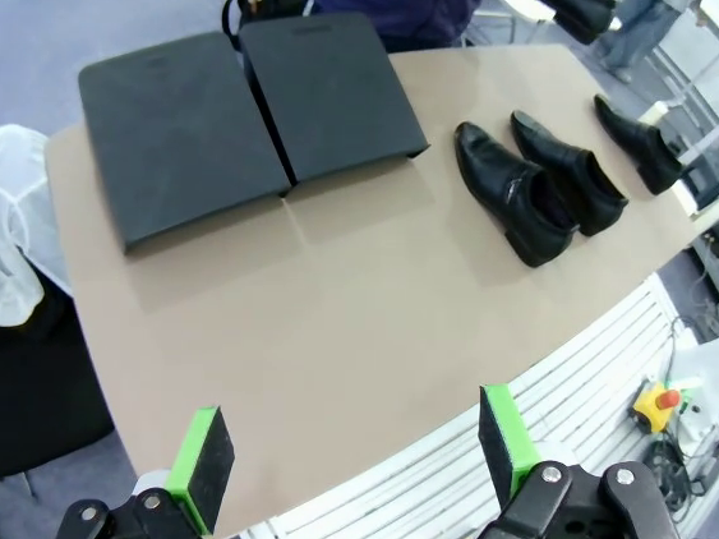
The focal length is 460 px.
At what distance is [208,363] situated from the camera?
50.9 centimetres

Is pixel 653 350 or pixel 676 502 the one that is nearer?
pixel 676 502

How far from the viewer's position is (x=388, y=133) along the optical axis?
631 millimetres

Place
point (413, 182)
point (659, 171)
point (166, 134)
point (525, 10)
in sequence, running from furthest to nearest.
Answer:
point (525, 10)
point (659, 171)
point (413, 182)
point (166, 134)

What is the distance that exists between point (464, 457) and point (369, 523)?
0.602 ft

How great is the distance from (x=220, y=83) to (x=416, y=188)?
1.066 ft

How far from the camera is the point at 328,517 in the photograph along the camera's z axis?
59.5 centimetres

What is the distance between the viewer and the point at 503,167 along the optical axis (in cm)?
68.4

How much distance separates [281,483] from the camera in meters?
0.477

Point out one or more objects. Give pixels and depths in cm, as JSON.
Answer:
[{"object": "stand", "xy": [256, 120], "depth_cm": 55.7}]

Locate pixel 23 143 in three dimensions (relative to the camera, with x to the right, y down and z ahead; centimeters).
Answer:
(-62.0, -23.7, 67.8)

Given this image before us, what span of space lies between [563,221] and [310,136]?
0.388 meters

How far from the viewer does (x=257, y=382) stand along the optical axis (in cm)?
51.6

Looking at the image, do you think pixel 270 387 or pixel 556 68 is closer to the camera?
pixel 270 387

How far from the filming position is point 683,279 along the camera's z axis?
7.067 feet

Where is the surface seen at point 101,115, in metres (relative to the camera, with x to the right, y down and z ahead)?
(-0.311, -0.188, 0.481)

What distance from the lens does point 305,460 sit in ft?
1.623

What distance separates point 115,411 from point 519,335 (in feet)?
1.776
